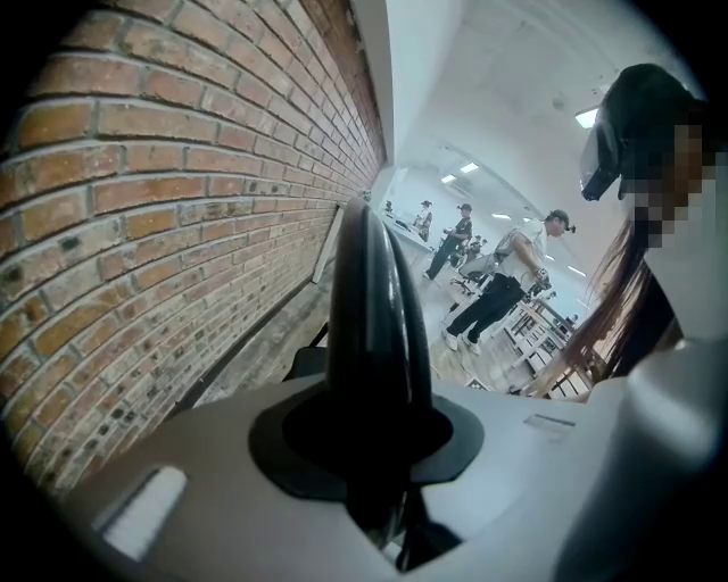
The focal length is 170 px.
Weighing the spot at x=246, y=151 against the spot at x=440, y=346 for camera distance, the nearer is the spot at x=246, y=151.
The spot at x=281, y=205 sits 59.6 centimetres from the camera.
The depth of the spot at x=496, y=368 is 176.7 centimetres.
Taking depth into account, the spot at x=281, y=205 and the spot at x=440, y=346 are 180.2 centimetres apart.
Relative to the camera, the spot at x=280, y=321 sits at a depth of 104.7 centimetres.
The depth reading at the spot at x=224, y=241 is 41.1 centimetres.
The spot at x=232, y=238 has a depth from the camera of 43.6 centimetres.
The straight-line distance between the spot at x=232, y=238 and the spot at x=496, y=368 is 273.5 centimetres.
